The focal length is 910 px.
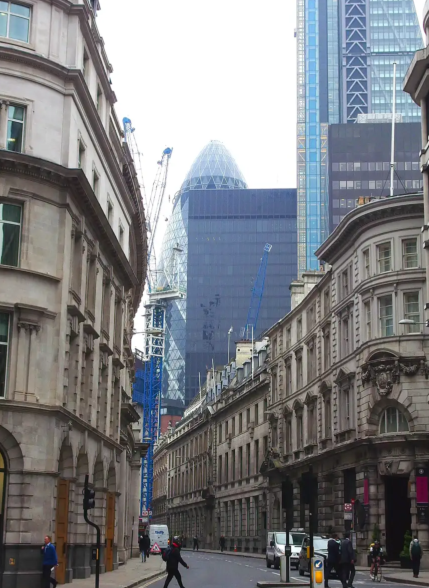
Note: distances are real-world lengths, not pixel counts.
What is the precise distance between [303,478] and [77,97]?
17556mm

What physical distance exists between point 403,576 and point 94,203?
794 inches

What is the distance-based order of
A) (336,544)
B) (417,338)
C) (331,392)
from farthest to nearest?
(331,392) → (417,338) → (336,544)

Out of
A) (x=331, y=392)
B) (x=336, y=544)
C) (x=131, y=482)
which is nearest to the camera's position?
(x=336, y=544)

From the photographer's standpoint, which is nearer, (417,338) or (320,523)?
(417,338)

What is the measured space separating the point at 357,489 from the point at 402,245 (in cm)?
1462

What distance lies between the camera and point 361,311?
54.1m

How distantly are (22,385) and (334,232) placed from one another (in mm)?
31433

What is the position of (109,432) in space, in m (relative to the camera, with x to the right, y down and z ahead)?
(-5.34, 7.00, 45.88)

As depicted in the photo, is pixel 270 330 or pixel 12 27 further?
pixel 270 330

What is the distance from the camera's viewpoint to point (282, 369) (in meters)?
74.7

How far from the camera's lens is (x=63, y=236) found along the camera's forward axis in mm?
33499

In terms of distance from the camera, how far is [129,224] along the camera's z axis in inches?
2168

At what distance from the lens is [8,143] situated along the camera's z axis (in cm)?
3282

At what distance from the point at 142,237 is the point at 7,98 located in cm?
3168

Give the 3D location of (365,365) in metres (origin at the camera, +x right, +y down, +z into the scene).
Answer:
(8.74, 4.15, 52.17)

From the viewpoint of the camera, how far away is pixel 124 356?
2198 inches

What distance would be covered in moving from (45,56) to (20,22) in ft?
5.01

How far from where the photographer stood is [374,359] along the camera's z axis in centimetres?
5180

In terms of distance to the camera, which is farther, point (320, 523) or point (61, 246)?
point (320, 523)

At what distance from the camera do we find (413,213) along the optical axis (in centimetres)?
5244

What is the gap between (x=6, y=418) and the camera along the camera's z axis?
30127 mm

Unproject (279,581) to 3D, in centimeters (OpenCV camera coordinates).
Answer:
(236, 1040, 3240)
